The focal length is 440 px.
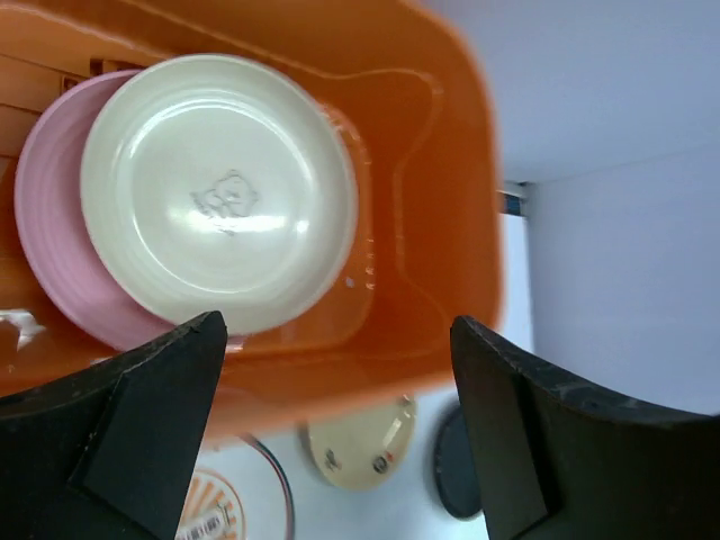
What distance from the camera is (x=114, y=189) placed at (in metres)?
0.260

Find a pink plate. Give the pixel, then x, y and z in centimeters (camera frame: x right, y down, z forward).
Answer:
(44, 237), at (-17.5, -2.1, 24.9)

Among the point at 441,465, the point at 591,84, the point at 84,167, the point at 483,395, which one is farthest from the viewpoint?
the point at 441,465

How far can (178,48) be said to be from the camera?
1.081 ft

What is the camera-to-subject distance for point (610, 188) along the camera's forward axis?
699 mm

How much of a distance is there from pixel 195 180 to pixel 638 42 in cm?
37.9

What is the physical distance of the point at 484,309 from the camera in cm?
36.3

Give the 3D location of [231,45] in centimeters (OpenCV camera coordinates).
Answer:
(-9.2, -17.4, 33.4)

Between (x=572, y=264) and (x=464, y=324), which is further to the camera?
(x=572, y=264)

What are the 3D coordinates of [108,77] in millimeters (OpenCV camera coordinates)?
(-149, -121, 267)

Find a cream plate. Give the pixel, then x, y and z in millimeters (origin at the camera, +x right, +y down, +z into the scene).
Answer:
(218, 191), at (-91, -57, 302)

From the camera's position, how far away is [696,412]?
616 mm

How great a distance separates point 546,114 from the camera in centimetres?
50.1

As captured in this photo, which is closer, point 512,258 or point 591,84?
point 591,84

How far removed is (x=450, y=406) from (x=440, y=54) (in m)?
0.418

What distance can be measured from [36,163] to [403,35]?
26.7cm

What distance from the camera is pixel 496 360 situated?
0.330 ft

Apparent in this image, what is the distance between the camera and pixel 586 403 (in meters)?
0.074

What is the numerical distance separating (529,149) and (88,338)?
1.877 feet
